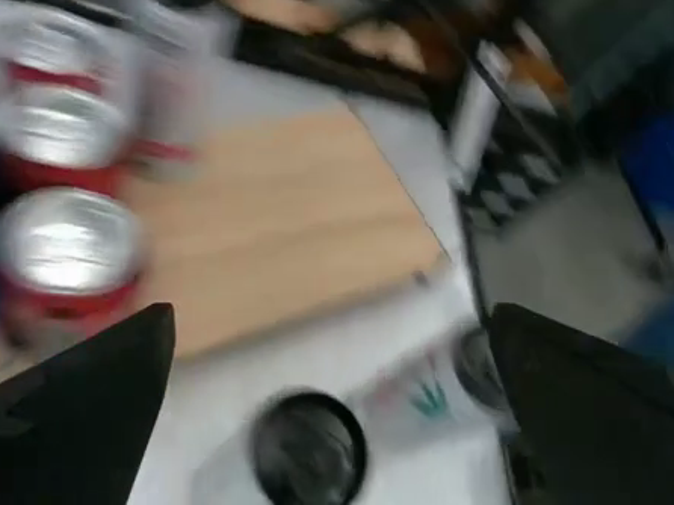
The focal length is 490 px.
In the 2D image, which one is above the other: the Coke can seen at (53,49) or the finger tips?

the Coke can seen at (53,49)

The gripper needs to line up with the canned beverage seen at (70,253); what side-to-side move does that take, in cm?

10 centimetres to the left

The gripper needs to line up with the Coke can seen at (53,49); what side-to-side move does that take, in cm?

14 centimetres to the left

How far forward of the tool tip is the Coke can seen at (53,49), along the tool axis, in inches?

8 inches

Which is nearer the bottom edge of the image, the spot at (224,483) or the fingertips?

the spot at (224,483)

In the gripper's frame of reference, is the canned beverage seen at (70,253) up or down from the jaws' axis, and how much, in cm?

2 centimetres down

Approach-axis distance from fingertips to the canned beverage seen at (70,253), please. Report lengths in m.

0.10 metres

